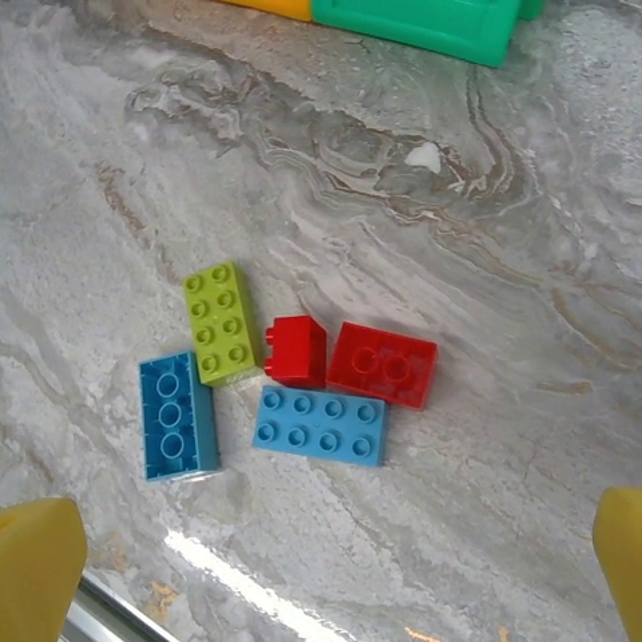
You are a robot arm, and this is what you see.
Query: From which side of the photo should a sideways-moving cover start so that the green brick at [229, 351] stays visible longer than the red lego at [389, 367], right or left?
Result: right
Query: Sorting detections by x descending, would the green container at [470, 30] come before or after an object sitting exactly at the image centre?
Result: before
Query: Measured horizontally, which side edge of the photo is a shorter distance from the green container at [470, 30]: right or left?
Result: right
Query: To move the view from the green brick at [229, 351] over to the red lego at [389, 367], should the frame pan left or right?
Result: right
